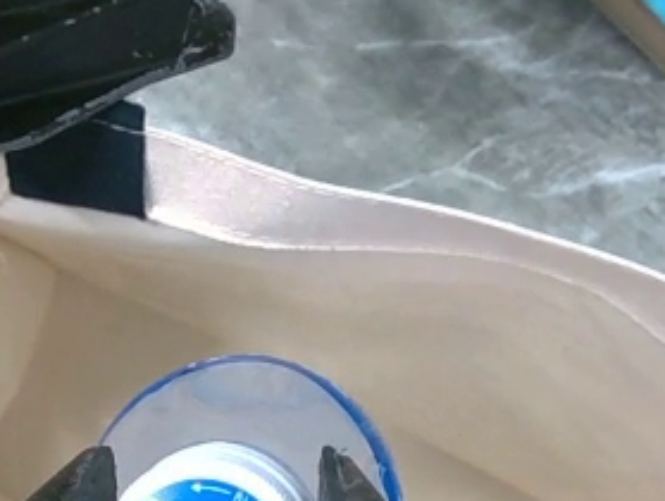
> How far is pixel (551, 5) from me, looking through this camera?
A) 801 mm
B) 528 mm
B
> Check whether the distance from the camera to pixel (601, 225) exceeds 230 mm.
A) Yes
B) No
A
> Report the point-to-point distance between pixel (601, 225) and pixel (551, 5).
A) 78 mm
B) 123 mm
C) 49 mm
B
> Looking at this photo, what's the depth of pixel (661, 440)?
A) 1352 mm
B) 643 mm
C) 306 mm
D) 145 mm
C
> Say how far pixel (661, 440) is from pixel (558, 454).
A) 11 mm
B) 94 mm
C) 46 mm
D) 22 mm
B
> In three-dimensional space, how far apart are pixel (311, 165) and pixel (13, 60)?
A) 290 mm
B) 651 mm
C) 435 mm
A
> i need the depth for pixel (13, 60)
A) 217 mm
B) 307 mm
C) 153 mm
A
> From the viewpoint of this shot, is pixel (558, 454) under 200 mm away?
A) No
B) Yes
A
